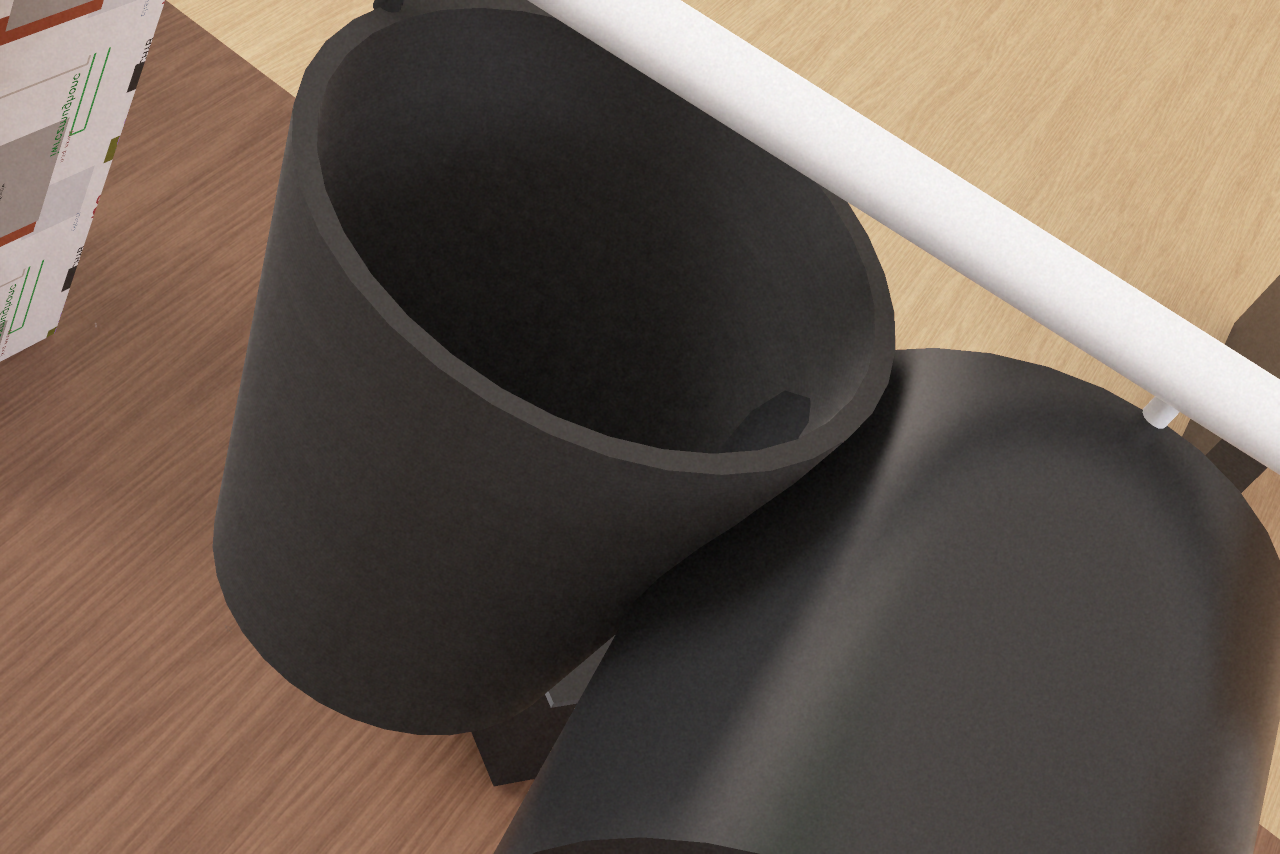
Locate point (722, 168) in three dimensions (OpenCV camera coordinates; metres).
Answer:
(0.012, -0.036, 0.270)

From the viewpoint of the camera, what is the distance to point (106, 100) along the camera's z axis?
485 millimetres

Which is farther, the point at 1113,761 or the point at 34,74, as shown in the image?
the point at 34,74

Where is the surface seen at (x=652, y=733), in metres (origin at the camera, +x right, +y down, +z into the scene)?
(0.001, 0.033, 0.209)

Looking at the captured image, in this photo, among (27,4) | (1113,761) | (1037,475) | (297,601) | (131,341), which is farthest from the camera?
(131,341)

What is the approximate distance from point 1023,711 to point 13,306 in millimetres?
386

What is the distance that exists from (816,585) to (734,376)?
5.9 cm

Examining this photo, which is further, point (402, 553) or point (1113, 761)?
point (402, 553)

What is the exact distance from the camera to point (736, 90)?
0.761ft

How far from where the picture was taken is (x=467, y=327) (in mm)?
292

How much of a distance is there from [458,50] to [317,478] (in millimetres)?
62

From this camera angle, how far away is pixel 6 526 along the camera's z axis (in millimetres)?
507

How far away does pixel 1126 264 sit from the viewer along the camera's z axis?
234.1cm

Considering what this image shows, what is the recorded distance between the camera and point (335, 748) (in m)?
0.507

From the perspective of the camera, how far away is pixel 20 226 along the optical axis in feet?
1.625

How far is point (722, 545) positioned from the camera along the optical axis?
23.5 cm

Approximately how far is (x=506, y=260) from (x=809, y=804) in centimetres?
11.7
